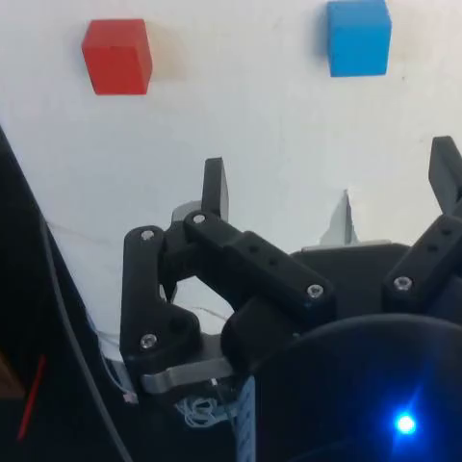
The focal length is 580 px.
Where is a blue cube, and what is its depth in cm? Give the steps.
Location: (357, 23)
Opposite edges: (327, 38), (389, 38)
Apparent size = 389 − 327 = 62 px
Actual size ≈ 5.1 cm
Depth = focal length × actual size ÷ apparent size = 580 × 5.1 ÷ 62 = 47.7 cm
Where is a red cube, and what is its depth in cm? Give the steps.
Location: (115, 45)
Opposite edges: (85, 58), (150, 56)
Apparent size = √((150 − 85)² + (58 − 56)²) = 65 px
Actual size ≈ 6.1 cm
Depth = focal length × actual size ÷ apparent size = 580 × 6.1 ÷ 65 = 54.4 cm
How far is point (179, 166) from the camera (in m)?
0.671
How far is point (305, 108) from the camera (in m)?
0.611
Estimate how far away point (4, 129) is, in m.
0.637
